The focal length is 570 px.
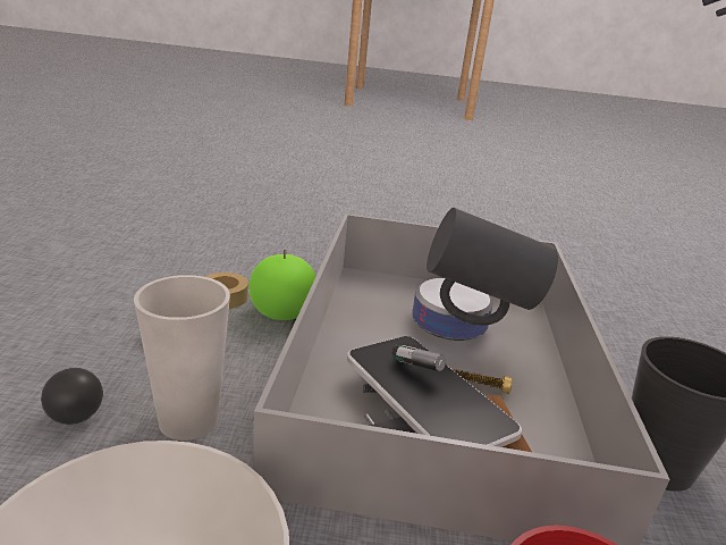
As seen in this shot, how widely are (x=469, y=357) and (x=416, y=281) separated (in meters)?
0.166

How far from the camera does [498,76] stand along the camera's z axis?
2.760 metres

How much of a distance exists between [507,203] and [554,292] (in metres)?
0.428

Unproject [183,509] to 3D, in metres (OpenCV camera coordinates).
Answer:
(-0.116, 0.152, 0.365)

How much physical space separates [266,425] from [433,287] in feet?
1.007

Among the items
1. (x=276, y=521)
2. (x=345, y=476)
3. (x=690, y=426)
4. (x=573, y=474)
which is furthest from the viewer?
(x=690, y=426)

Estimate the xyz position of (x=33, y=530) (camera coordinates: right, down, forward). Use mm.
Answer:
(-190, 149, 327)

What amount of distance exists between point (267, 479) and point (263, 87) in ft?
5.748

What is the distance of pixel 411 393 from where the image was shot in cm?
46.4

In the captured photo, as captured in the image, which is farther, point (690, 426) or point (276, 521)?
point (690, 426)

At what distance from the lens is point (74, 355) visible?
51.7cm

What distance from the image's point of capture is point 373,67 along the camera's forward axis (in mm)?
2794

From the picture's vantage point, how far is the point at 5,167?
95.7cm

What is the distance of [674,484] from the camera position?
0.435 metres

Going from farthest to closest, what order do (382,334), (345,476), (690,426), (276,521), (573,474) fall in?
(382,334)
(690,426)
(345,476)
(573,474)
(276,521)

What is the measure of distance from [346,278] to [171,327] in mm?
342

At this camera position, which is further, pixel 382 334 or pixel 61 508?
pixel 382 334

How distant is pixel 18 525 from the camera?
32.2cm

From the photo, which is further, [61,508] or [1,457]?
[1,457]

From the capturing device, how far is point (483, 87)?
2.512 meters

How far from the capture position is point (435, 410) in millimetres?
446

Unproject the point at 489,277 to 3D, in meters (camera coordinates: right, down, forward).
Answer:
(0.118, 0.005, 0.531)

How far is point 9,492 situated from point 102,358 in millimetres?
155
